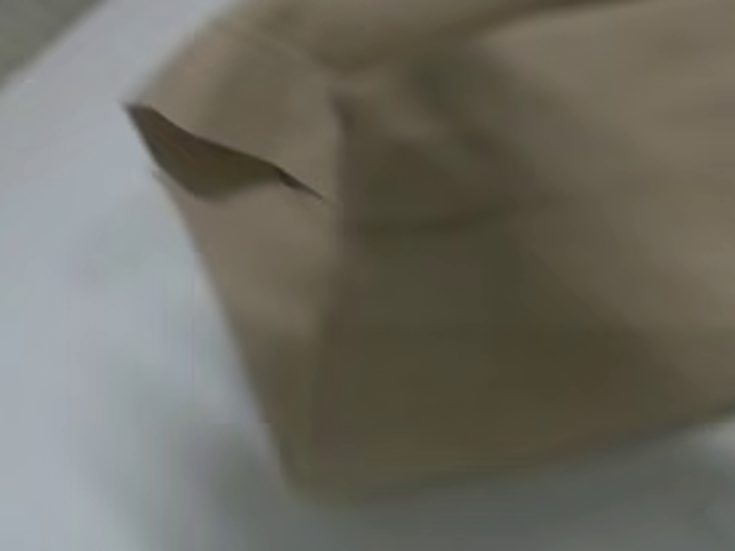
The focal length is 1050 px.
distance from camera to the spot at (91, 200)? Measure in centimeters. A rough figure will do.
45 cm

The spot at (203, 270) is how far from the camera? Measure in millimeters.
388 mm

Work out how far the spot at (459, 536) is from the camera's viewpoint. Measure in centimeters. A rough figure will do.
28 cm

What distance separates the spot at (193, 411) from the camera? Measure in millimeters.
344 mm

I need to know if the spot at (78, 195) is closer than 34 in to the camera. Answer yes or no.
yes

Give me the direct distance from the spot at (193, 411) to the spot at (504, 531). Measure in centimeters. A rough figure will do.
12 cm

